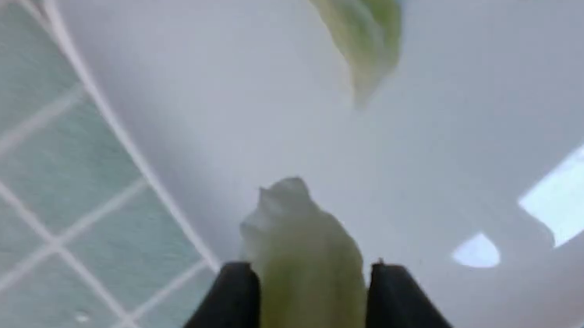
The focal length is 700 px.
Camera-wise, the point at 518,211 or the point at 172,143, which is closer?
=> The point at 172,143
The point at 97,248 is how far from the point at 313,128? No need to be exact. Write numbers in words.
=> Three inches
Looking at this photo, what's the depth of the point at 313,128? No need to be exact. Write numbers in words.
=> Nine inches
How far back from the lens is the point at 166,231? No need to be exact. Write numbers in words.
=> Ten inches
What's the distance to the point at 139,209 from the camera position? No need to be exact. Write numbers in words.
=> Ten inches
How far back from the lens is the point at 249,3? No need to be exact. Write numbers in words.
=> Nine inches
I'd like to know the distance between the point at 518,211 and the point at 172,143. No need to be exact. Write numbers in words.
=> Five inches
